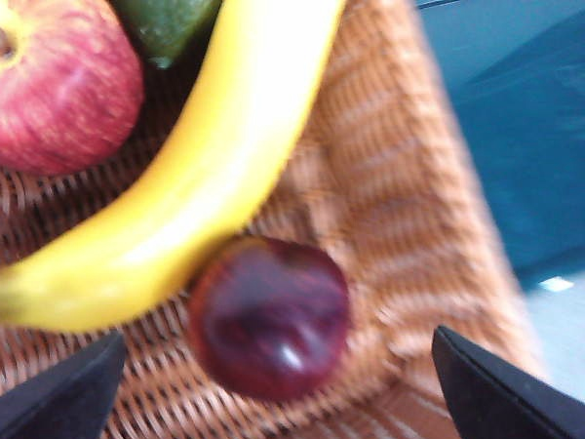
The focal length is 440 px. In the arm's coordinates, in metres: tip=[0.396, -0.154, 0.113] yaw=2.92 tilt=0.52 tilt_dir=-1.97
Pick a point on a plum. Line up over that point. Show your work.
Plum: at (268, 318)
Where the gripper would land: (279, 337)
Error right in the picture ≈ -0.003 m
Error up in the picture ≈ 0.006 m
Picture right, in the arm's axes = (cos(yaw), sin(yaw)) = (cos(2.92), sin(2.92)) = (-0.976, 0.220)
Picture up, in the arm's axes = (-sin(yaw), cos(yaw)) = (-0.220, -0.976)
Move = error right × picture right + error up × picture up = -0.003 × (-0.976, 0.220) + 0.006 × (-0.220, -0.976) = (0.002, -0.007) m
Target = tip + move = (0.396, -0.154) + (0.002, -0.007) = (0.398, -0.161) m
Distance to move = √(0.002² + (-0.007)²) = 0.007 m
Lined up to begin with (within 0.02 m)? 0.007 < 0.02, so yes
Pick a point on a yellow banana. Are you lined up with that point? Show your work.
Yellow banana: at (184, 184)
Where the gripper would land: (279, 337)
Error right in the picture ≈ -0.031 m
Error up in the picture ≈ 0.052 m
Picture right, in the arm's axes = (cos(yaw), sin(yaw)) = (cos(2.92), sin(2.92)) = (-0.976, 0.220)
Picture up, in the arm's axes = (-sin(yaw), cos(yaw)) = (-0.220, -0.976)
Move = error right × picture right + error up × picture up = -0.031 × (-0.976, 0.220) + 0.052 × (-0.220, -0.976) = (0.019, -0.058) m
Target = tip + move = (0.396, -0.154) + (0.019, -0.058) = (0.415, -0.212) m
Distance to move = √(0.019² + (-0.058)²) = 0.061 m
Lined up (within 0.02 m)? 0.061 ≥ 0.02, so no
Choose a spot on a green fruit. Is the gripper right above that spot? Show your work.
Green fruit: at (161, 24)
Where the gripper would land: (279, 337)
Error right in the picture ≈ -0.040 m
Error up in the picture ≈ 0.111 m
Picture right, in the arm's axes = (cos(yaw), sin(yaw)) = (cos(2.92), sin(2.92)) = (-0.976, 0.220)
Picture up, in the arm's axes = (-sin(yaw), cos(yaw)) = (-0.220, -0.976)
Move = error right × picture right + error up × picture up = -0.040 × (-0.976, 0.220) + 0.111 × (-0.220, -0.976) = (0.015, -0.117) m
Target = tip + move = (0.396, -0.154) + (0.015, -0.117) = (0.411, -0.271) m
Distance to move = √(0.015² + (-0.117)²) = 0.118 m
Lined up (within 0.02 m)? 0.118 ≥ 0.02, so no
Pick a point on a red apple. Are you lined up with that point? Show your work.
Red apple: at (50, 89)
Where the gripper would land: (279, 337)
Error right in the picture ≈ -0.068 m
Error up in the picture ≈ 0.074 m
Picture right, in the arm's axes = (cos(yaw), sin(yaw)) = (cos(2.92), sin(2.92)) = (-0.976, 0.220)
Picture up, in the arm's axes = (-sin(yaw), cos(yaw)) = (-0.220, -0.976)
Move = error right × picture right + error up × picture up = -0.068 × (-0.976, 0.220) + 0.074 × (-0.220, -0.976) = (0.050, -0.087) m
Target = tip + move = (0.396, -0.154) + (0.050, -0.087) = (0.446, -0.241) m
Distance to move = √(0.050² + (-0.087)²) = 0.100 m
Lined up (within 0.02 m)? 0.100 ≥ 0.02, so no
